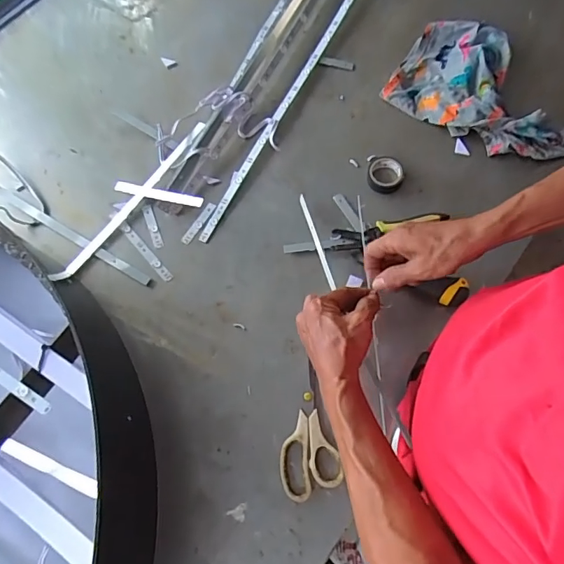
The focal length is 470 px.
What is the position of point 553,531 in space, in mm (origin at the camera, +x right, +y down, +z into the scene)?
(170, 156, 290)

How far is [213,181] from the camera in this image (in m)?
0.73

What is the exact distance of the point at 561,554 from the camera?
281 mm

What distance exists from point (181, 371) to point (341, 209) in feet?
1.07

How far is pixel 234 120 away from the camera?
2.459 feet

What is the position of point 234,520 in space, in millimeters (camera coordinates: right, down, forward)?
(-57, 286, 569)

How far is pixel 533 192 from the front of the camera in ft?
1.53

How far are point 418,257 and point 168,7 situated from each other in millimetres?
693

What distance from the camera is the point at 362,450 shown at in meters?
0.43

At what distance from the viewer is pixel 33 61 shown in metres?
0.84

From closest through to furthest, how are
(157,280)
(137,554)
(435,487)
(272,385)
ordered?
(435,487) → (137,554) → (272,385) → (157,280)

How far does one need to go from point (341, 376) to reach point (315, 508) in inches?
7.74

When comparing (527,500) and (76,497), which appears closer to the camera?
(527,500)

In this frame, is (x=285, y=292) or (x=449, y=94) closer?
(x=285, y=292)

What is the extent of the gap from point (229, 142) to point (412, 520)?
0.59 m

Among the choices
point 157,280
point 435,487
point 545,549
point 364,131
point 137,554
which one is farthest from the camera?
point 364,131

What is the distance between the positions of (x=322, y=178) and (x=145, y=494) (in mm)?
491

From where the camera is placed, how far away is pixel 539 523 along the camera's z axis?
303 mm

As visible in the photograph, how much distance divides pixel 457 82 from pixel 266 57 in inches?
12.41

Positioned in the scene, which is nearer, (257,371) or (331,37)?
(257,371)

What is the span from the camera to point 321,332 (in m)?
0.50

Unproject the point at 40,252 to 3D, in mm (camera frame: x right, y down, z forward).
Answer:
(-353, -44, 701)

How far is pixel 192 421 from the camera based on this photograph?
2.004 feet
